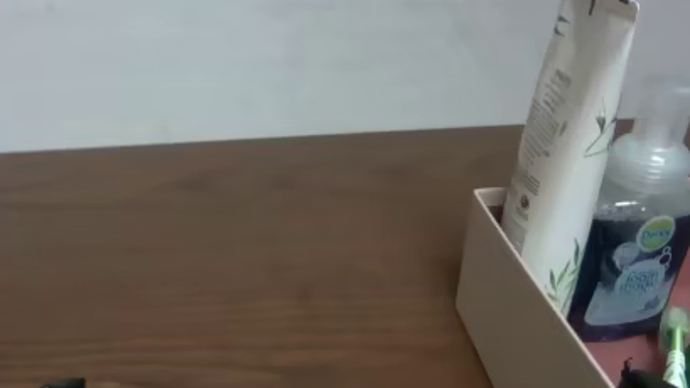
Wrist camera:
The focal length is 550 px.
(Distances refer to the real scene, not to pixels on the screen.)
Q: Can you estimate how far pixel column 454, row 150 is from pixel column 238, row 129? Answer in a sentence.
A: The estimated distance from pixel column 454, row 150 to pixel column 238, row 129 is 9.4 inches.
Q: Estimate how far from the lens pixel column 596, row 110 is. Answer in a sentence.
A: The z-distance from the camera to pixel column 596, row 110 is 9.5 inches.
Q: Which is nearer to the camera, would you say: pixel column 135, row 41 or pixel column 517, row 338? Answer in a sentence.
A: Of pixel column 135, row 41 and pixel column 517, row 338, the camera is closer to pixel column 517, row 338.
